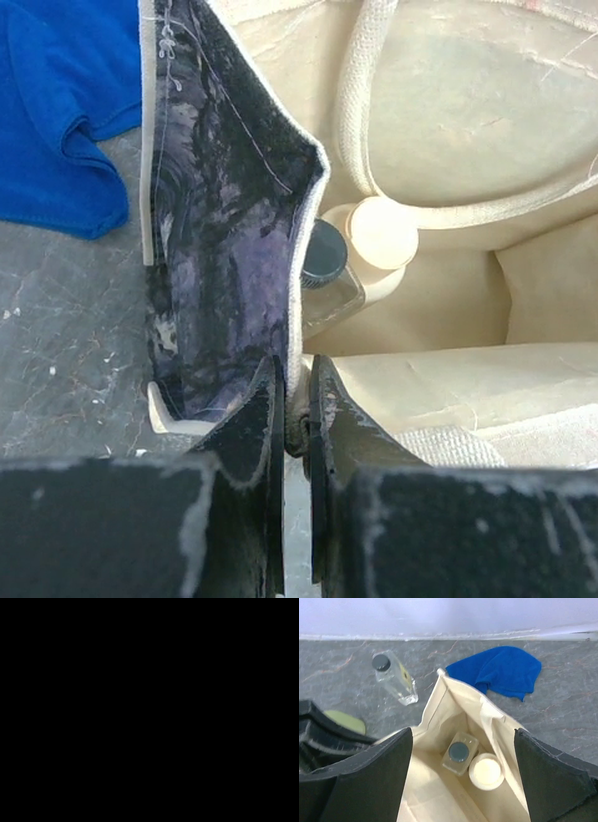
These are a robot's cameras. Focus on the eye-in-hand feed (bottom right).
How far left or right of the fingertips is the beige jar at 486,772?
right 3.9 centimetres
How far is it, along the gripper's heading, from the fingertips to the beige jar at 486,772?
6.1 centimetres
